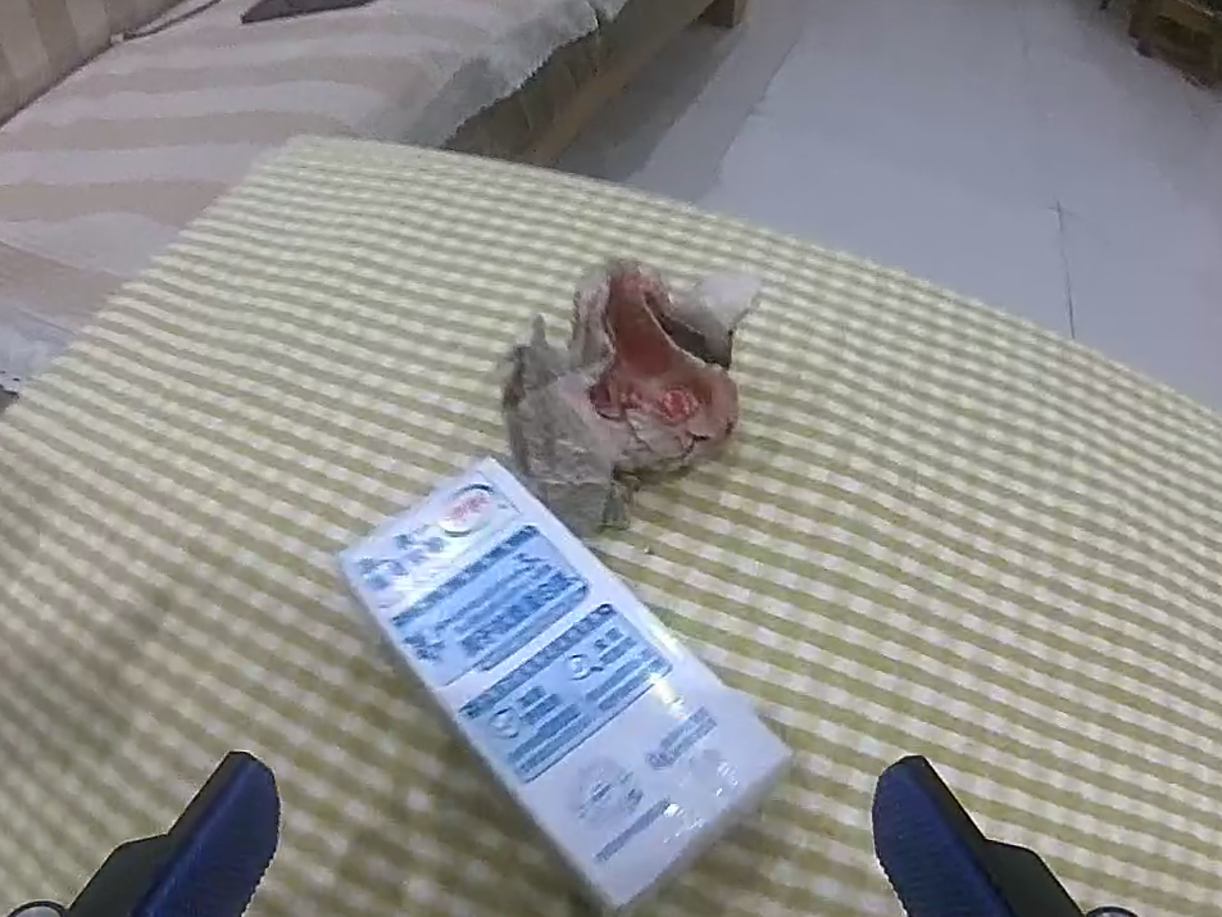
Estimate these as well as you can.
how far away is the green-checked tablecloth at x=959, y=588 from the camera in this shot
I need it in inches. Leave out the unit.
8.5

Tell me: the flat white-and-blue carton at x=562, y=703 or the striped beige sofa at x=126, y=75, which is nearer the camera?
flat white-and-blue carton

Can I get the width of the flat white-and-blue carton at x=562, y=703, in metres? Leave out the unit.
0.049

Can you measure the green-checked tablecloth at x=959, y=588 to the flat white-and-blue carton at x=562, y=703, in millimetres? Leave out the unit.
131

